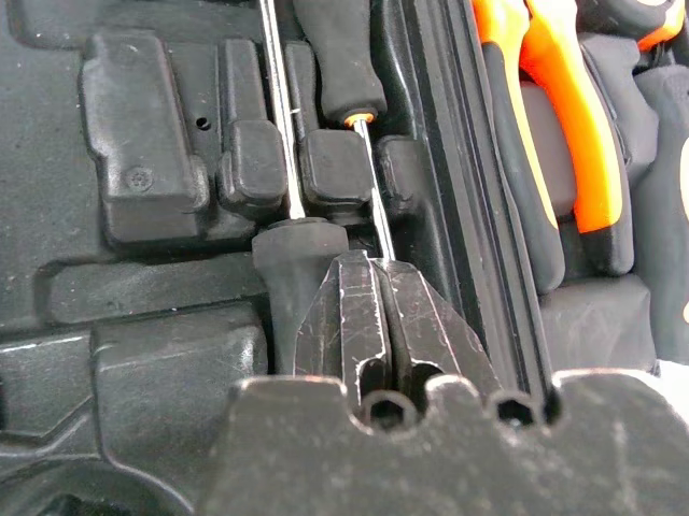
Find the distance between the point at [198, 294] and the camera.

approximately 107 mm

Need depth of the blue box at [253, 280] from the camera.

no blue box in this image

What distance separates the point at [416, 83] from the camera?

approximately 123 mm

Locate a screwdriver shaft and estimate the distance from the camera (millimetres).

[375, 204], 117 mm

what depth is the black handle at [296, 269] at

approximately 102 mm

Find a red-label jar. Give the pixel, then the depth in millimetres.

not in the image

